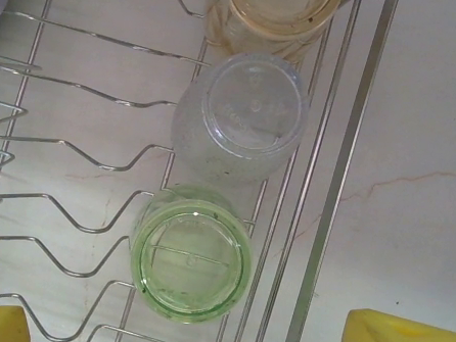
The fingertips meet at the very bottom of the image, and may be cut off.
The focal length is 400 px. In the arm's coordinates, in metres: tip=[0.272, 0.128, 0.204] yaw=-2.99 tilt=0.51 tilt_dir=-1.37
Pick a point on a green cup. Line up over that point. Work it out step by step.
Green cup: at (192, 260)
Where the gripper would land: (189, 266)
Error right in the image: about 0.001 m
Error up in the image: about 0.003 m
Image right, in the arm's axes = (cos(yaw), sin(yaw)) = (cos(-2.99), sin(-2.99)) = (-0.989, -0.151)
Image up, in the arm's axes = (-sin(yaw), cos(yaw)) = (0.151, -0.989)
Move = error right * image right + error up * image up = 0.001 * (-0.989, -0.151) + 0.003 * (0.151, -0.989) = (-0.001, -0.003) m
New position = tip + move = (0.272, 0.128) + (-0.001, -0.003) = (0.271, 0.125) m
Distance to move = sqrt((-0.001)^2 + (-0.003)^2) = 0.003 m
Lined up to begin with (within 0.02 m)? 0.003 < 0.02, so yes
